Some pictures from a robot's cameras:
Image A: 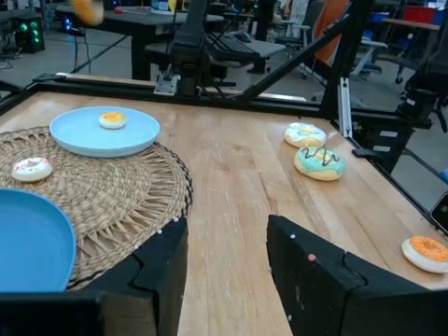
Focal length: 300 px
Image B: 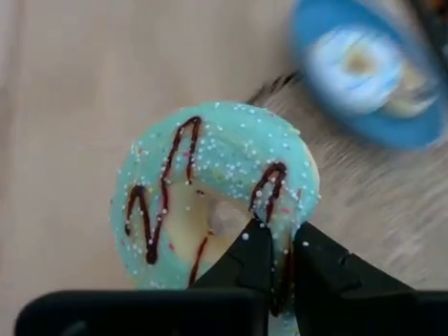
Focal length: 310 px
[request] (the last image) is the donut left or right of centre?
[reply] Right.
